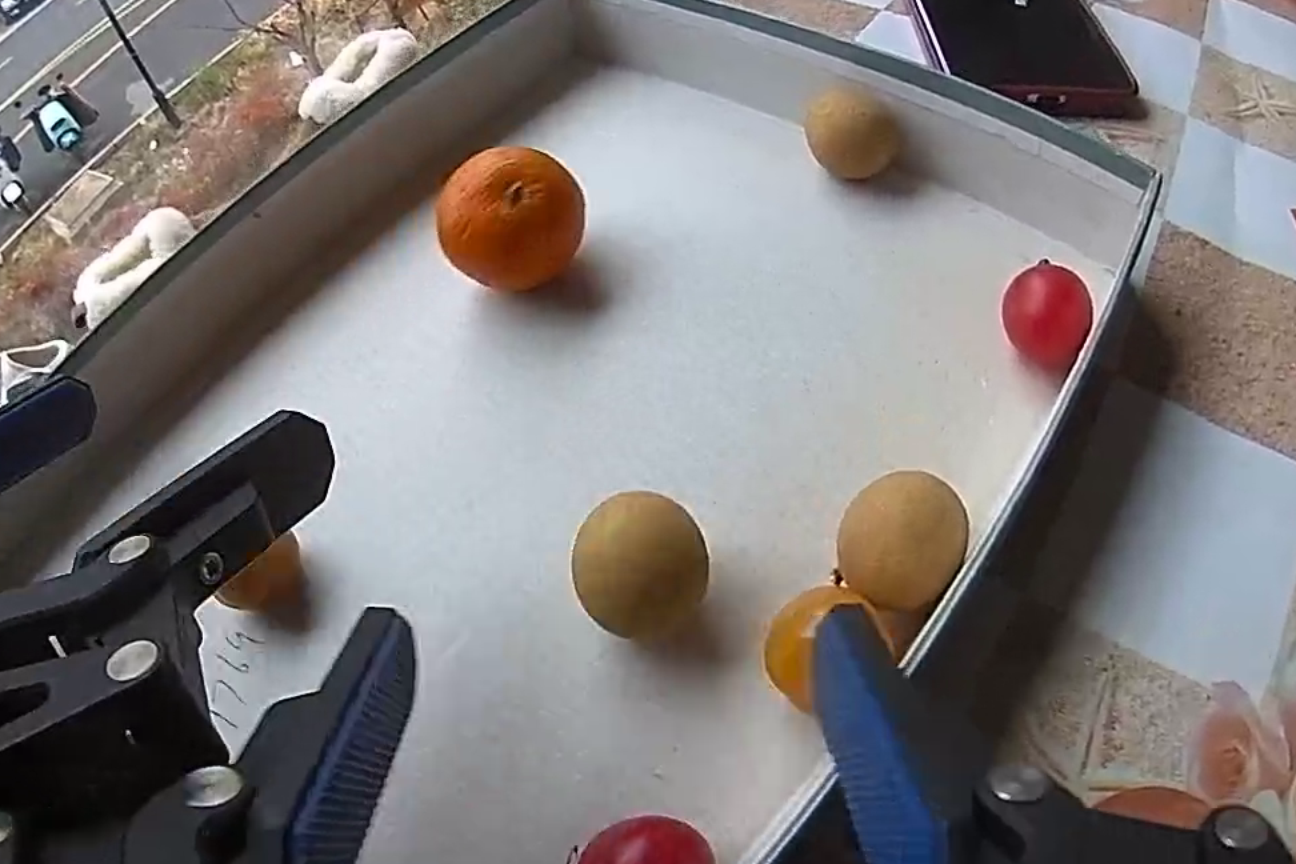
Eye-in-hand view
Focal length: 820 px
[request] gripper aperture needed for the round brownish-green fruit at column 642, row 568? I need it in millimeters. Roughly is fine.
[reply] About 26 mm
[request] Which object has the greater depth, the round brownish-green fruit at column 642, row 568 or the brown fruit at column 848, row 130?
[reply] The brown fruit
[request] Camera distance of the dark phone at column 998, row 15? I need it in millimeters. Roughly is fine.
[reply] About 254 mm
